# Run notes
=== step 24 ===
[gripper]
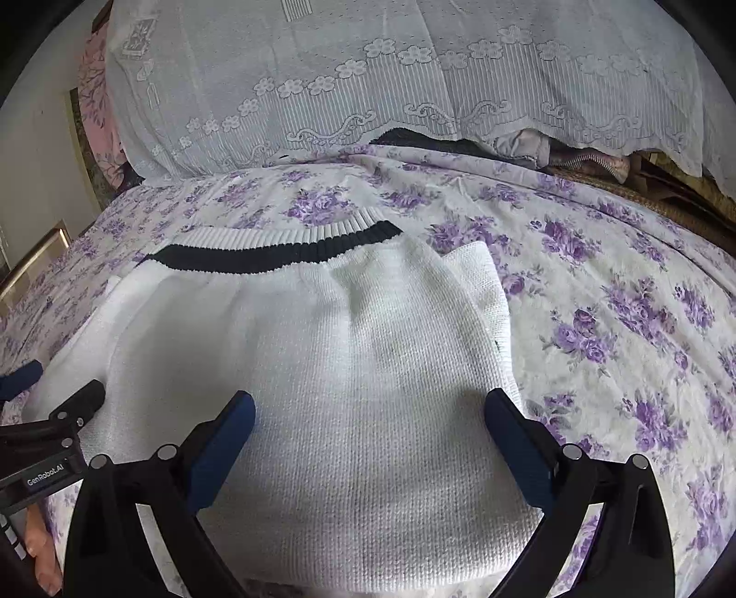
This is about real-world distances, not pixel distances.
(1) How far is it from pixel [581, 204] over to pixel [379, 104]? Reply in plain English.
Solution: My estimate is 14.1 inches.
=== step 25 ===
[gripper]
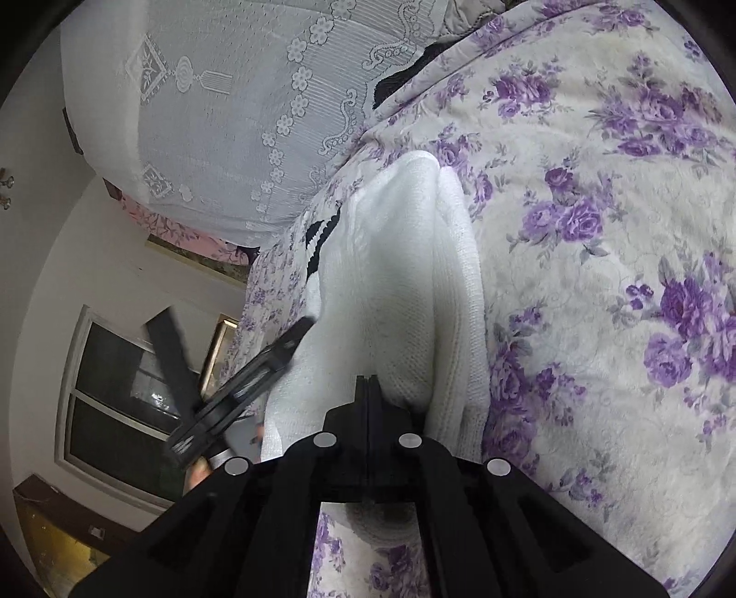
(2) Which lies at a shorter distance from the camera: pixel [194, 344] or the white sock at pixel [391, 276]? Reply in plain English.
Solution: That's the white sock at pixel [391, 276].
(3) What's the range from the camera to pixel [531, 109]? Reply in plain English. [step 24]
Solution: Approximately 11.5 inches.
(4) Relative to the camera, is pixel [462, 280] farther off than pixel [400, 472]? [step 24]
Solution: Yes.
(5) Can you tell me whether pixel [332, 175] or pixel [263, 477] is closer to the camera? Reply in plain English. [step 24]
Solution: It's pixel [263, 477].
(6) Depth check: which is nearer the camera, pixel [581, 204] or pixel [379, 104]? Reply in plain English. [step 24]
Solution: Pixel [581, 204] is nearer the lens.
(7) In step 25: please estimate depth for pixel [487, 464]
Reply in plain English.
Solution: Approximately 2.7 inches.
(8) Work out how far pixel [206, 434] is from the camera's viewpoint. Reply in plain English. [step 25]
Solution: Roughly 6.4 inches.
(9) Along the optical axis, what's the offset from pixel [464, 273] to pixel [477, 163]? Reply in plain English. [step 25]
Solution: Around 1.0 inches, I think.
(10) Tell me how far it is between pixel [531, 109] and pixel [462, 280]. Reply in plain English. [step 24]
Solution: It's about 14.1 inches.
